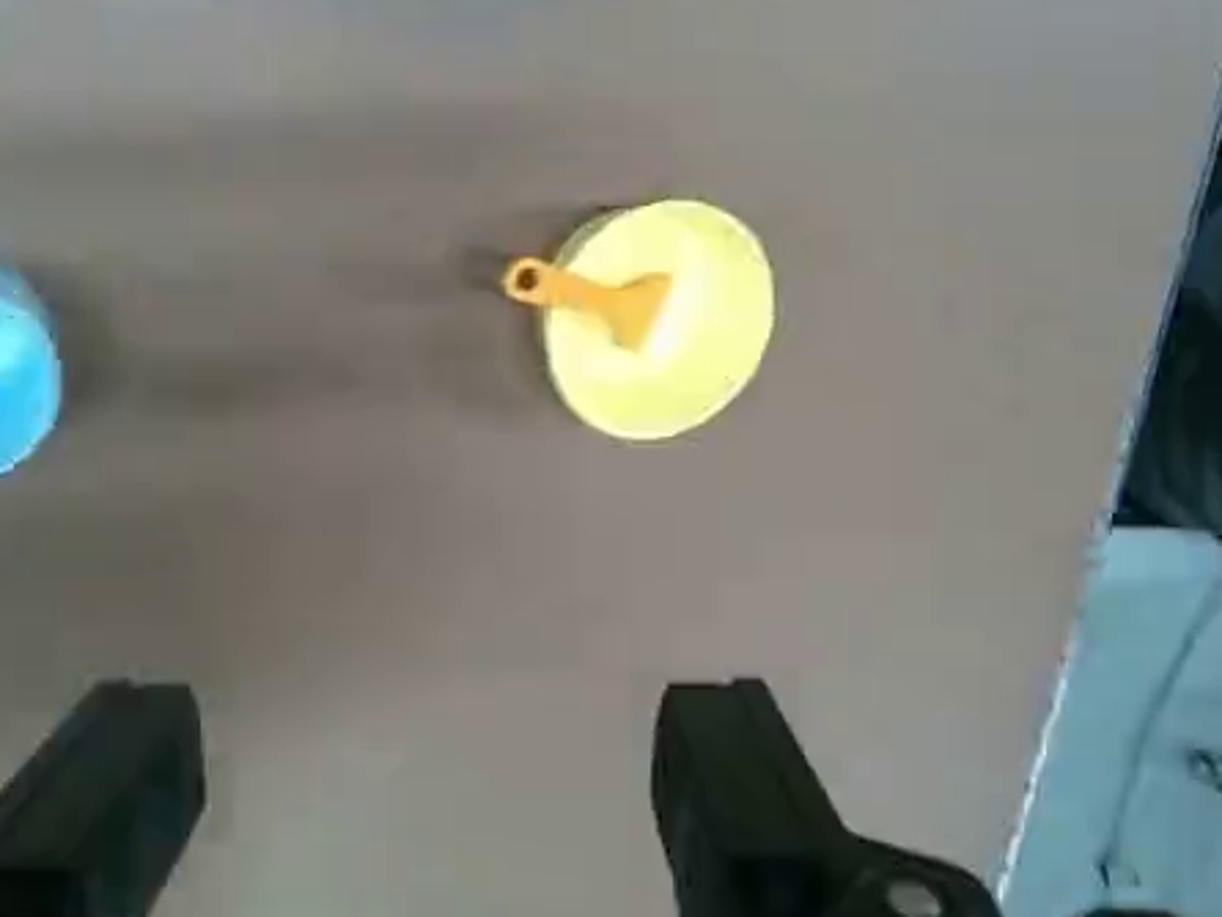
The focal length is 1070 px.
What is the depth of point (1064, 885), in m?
2.138
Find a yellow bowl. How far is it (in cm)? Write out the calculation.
Position in the image: (652, 393)
Opposite edges: (657, 204), (657, 437)
Apparent size = 437 - 204 = 233 px
Actual size ~ 11.5 cm
Depth = focal length * actual size / apparent size = 1070 * 11.5 / 233 = 52.8 cm
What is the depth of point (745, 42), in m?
0.522
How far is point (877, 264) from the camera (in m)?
0.590
